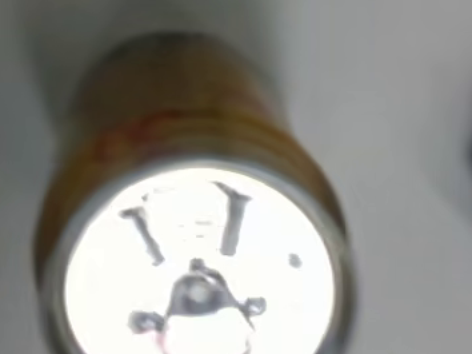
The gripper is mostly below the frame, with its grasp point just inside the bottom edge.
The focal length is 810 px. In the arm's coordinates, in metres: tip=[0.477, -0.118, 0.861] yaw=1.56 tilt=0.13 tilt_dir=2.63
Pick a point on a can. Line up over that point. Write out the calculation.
Can: at (191, 254)
Going straight down, the gripper lands at: (197, 261)
Error right in the image ≈ -0.001 m
Error up in the image ≈ 0.001 m
Image right, in the arm's axes = (cos(yaw), sin(yaw)) = (cos(1.56), sin(1.56)) = (0.011, 1.000)
Image up, in the arm's axes = (-sin(yaw), cos(yaw)) = (-1.000, 0.011)
Move = error right × image right + error up × image up = -0.001 × (0.011, 1.000) + 0.001 × (-1.000, 0.011) = (-0.001, -0.001) m
New position = tip + move = (0.477, -0.118) + (-0.001, -0.001) = (0.476, -0.119) m
Distance to move = √((-0.001)² + (-0.001)²) = 0.001 m
Lined up already (within 0.02 m)? 0.001 < 0.02, so yes
